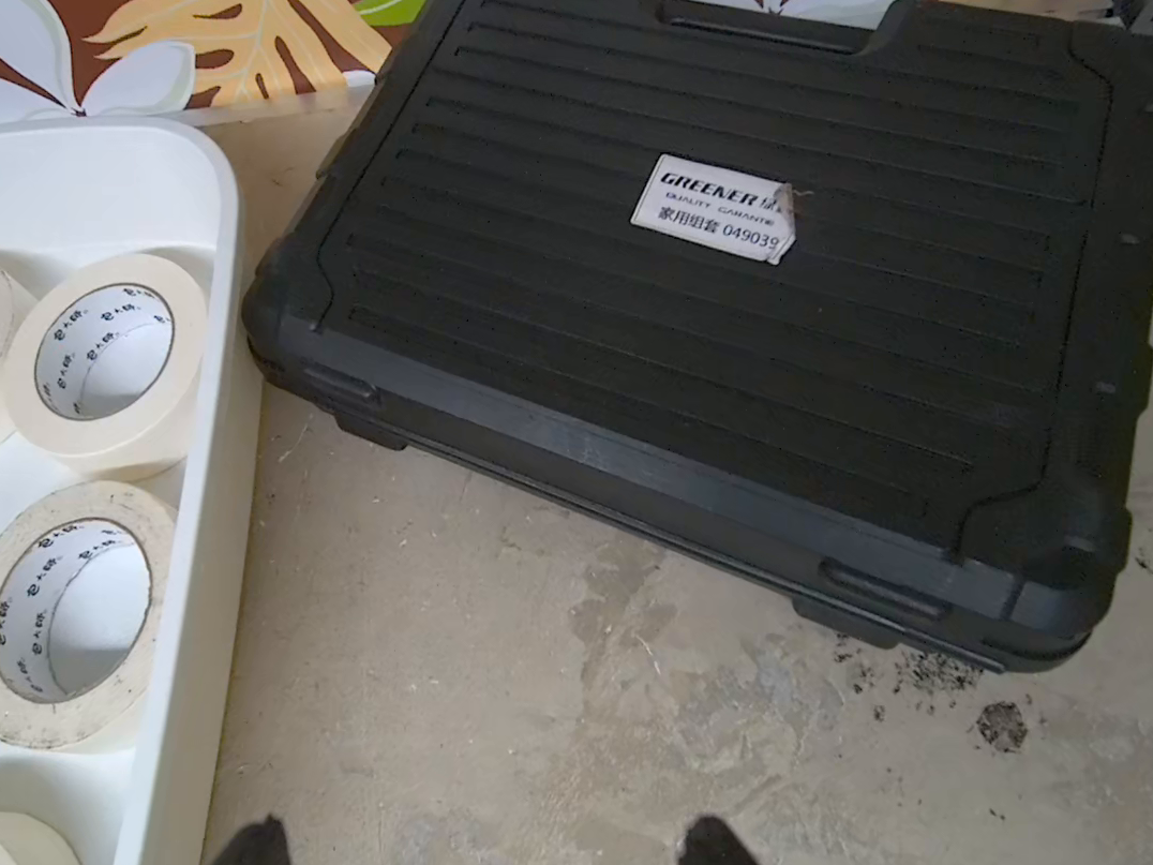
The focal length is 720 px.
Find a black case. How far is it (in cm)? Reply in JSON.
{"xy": [732, 344], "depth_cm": 29.2}
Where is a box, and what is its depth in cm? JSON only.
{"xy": [219, 389], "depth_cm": 30.6}
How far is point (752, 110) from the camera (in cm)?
33.7
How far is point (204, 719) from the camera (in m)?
0.301
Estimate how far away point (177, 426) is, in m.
0.377
